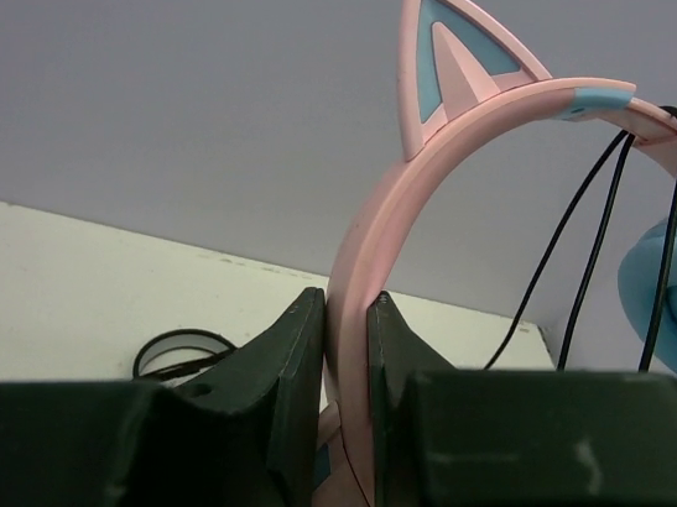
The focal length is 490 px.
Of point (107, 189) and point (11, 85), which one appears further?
point (107, 189)

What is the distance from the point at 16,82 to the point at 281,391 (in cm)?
71.3

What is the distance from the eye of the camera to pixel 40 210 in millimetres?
754

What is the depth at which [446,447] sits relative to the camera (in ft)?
0.103

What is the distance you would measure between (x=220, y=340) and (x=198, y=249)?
205 mm

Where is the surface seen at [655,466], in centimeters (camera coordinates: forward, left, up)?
(3.0, -2.0, -1.4)

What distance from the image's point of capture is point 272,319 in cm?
78.5

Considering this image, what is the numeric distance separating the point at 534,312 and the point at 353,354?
3.236 ft

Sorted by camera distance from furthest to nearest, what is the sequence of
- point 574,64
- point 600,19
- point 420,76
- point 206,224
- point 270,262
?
point 270,262 → point 206,224 → point 574,64 → point 600,19 → point 420,76

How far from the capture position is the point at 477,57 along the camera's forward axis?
135 mm

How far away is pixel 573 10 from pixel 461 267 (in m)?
0.467

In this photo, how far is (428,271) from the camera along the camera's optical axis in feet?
2.984

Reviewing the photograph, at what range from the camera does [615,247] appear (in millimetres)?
892

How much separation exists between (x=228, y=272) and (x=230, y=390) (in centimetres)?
76.0

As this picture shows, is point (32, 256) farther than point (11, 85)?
Yes

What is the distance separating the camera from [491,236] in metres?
0.857

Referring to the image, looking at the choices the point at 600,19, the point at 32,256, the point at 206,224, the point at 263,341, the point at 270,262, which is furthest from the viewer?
the point at 270,262

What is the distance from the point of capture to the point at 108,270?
2.391 feet

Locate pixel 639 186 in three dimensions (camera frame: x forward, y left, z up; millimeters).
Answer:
(788, -512, 115)

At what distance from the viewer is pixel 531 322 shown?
1042 millimetres

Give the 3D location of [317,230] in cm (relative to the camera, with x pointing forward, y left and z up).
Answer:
(82.2, 3.5, 3.9)

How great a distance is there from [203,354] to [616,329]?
0.755 metres

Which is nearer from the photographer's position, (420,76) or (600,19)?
(420,76)
